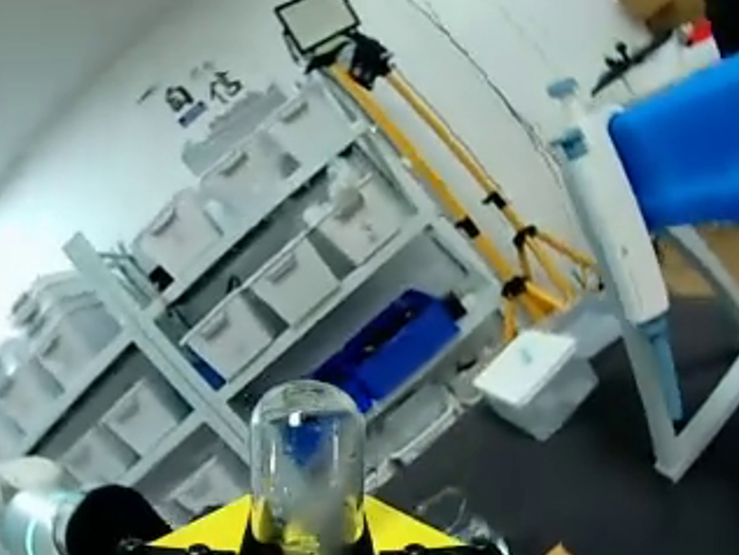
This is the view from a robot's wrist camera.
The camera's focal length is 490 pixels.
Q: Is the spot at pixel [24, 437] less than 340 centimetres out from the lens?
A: Yep
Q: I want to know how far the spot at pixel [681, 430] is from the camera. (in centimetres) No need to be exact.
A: The spot at pixel [681, 430] sits about 36 centimetres away.
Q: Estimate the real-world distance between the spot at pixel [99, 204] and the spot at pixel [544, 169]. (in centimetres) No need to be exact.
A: ~230 centimetres
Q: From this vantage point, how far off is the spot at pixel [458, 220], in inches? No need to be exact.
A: I'd say 69 inches.
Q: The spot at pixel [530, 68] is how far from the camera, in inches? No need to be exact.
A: 98 inches, roughly.
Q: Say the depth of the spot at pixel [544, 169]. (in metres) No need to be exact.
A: Looks like 2.47 metres.
